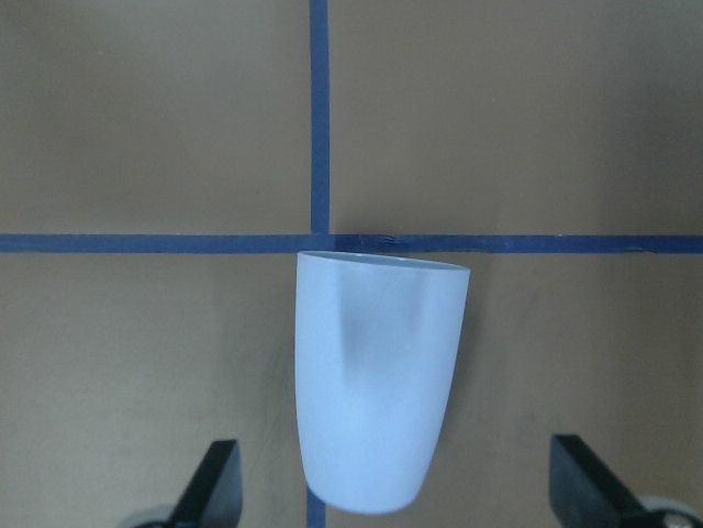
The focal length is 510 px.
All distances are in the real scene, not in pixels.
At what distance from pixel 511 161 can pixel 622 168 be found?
6.2 centimetres

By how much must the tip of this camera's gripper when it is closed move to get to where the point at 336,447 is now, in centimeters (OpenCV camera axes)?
(-1.9, 1.8, 5.2)

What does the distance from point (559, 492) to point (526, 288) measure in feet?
0.498

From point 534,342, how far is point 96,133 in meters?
0.266

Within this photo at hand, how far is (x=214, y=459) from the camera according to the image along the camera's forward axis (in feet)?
0.435

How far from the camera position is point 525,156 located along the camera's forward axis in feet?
0.926

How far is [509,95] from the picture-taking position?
0.932 ft

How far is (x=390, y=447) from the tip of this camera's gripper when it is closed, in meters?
0.053

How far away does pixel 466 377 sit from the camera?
27.5 centimetres

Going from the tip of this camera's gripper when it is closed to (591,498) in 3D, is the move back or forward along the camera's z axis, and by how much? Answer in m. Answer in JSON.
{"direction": "back", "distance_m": 0.040}

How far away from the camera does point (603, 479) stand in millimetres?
119

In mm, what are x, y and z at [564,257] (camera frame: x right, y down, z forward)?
(116, -4, 279)

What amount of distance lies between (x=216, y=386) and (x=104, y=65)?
188mm

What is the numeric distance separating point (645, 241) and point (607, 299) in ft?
0.126

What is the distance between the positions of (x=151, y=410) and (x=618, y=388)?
0.252 meters

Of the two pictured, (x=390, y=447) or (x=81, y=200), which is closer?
(x=390, y=447)

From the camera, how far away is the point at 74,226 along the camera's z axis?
278 millimetres

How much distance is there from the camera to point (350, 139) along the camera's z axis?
0.925ft

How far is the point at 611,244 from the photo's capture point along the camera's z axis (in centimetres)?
28.0

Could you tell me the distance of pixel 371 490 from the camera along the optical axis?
213 millimetres

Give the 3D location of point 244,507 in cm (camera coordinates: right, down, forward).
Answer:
(-5.8, 12.8, 27.0)

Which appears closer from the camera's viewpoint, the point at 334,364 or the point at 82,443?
the point at 334,364

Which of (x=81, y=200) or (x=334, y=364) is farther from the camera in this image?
(x=81, y=200)

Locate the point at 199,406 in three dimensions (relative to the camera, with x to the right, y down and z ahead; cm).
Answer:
(-8.2, 7.5, 27.3)

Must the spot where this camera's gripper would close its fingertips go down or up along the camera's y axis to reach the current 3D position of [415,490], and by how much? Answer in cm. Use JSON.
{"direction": "down", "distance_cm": 4.1}
